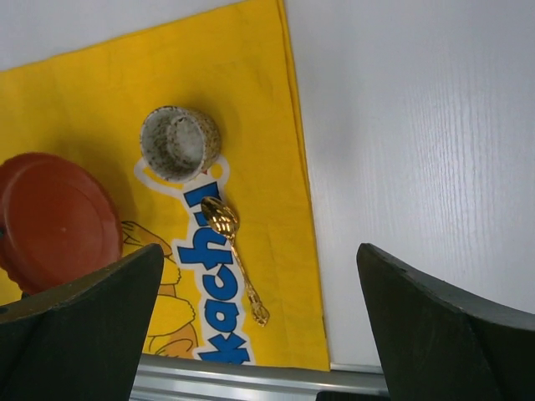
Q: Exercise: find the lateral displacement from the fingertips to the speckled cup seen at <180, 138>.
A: Roughly 8 cm to the left.
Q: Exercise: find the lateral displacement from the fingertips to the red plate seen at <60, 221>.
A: Roughly 24 cm to the left.
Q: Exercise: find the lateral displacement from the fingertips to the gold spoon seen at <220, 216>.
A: Roughly 4 cm to the left.
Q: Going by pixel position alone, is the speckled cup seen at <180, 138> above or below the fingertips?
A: The speckled cup seen at <180, 138> appears above the fingertips in the image.
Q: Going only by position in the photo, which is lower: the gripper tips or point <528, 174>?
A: In the photo, the gripper tips appear lower than point <528, 174>.
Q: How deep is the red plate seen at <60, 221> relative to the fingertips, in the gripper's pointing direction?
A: Something like 15 cm.
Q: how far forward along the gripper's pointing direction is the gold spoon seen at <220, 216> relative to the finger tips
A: About 12 cm, forward only.
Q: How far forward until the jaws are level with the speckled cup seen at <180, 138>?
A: That'd be 19 cm.
